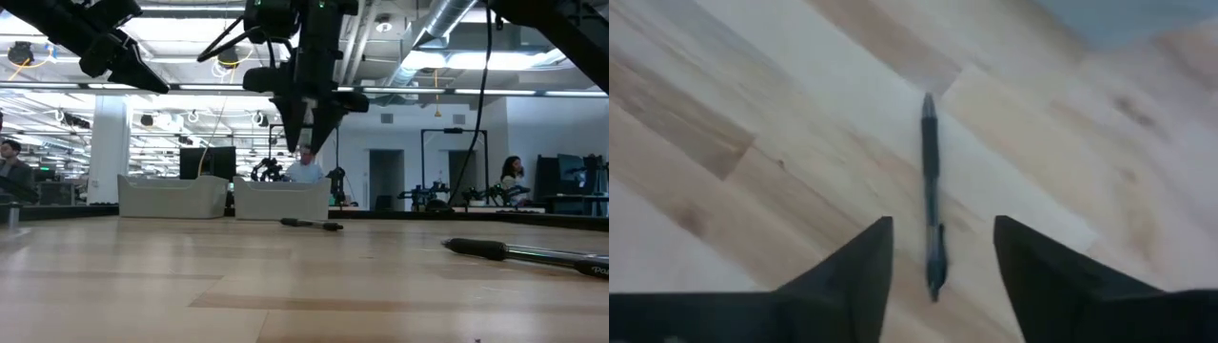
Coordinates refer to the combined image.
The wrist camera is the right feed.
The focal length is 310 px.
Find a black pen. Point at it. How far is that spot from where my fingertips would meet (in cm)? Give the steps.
Where the fingertips would meet: at (944, 225), depth ≈ 10.9 cm
Black pen: at (933, 205), depth ≈ 21.5 cm
Forward = object depth − fingertip depth = 21.5 − 10.9 = 10.6 cm
Right of the fingertips ≈ 0.2 cm
Down from the fingertips ≈ 0.4 cm
Straight-line distance = √(forward² + right² + down²) = √(10.6² + 0.2² + 0.4²) = 10.6 cm
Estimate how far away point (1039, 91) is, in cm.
21.2
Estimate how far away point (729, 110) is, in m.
0.209
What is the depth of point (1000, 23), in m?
0.209
